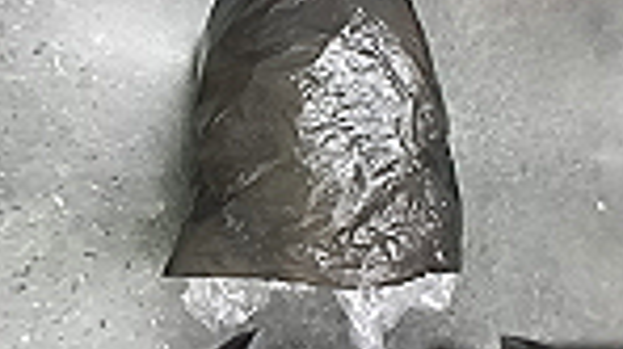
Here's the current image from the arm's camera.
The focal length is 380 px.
[request] What's farther from the viewpoint: the spot at pixel <246, 77> or the spot at pixel <31, 86>? Return JSON.
[reply] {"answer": "spot at pixel <31, 86>"}
[request] The trash bag near <330, 136> is it farther from camera than the spot at pixel <595, 2>? Return JSON.
[reply] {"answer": false}
[request] Less than 0.1 metres between the lens and the spot at pixel <246, 56>? Return JSON.
[reply] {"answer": false}
[request] How far away from the viewer does the spot at pixel <494, 77> sit? Give it in metres. Return JSON.
[reply] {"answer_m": 0.74}
[request] I'd like the distance from the camera to the spot at pixel <90, 279>. Give it in metres. Return JSON.
[reply] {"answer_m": 0.41}
[request] What is the depth value of the spot at pixel <44, 136>? Give it in metres. Return JSON.
[reply] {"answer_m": 0.40}
